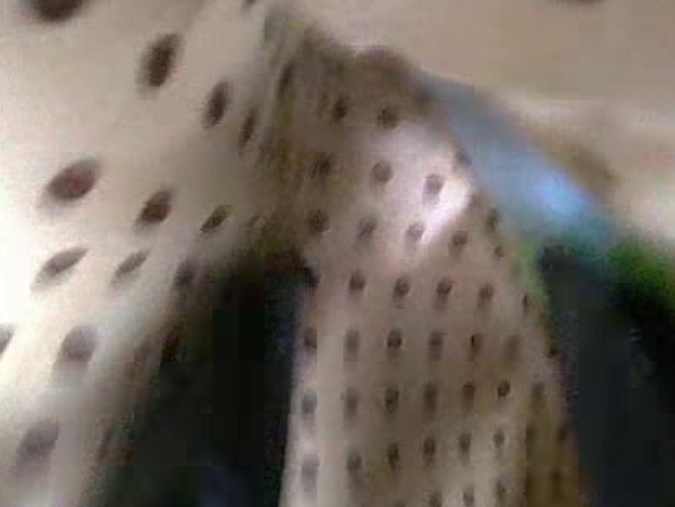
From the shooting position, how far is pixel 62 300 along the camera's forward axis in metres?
0.071

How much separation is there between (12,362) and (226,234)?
0.028 meters

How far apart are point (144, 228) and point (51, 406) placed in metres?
0.023

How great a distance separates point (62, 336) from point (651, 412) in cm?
6.3

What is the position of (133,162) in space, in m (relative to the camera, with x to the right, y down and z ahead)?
(-0.021, -0.009, 0.066)

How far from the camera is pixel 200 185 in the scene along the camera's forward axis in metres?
0.076

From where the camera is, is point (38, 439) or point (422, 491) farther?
point (422, 491)

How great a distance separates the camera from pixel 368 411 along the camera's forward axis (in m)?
0.111

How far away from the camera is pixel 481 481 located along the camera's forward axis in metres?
0.118

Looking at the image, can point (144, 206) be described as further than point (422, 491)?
No

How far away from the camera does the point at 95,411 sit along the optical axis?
76 mm

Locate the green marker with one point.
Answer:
(648, 270)

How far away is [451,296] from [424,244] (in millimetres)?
13

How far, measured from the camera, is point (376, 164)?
0.098 metres

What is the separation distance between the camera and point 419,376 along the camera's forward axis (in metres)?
0.116

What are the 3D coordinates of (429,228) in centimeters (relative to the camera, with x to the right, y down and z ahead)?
(1.5, -0.4, 10.7)

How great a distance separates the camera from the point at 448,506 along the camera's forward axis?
118mm
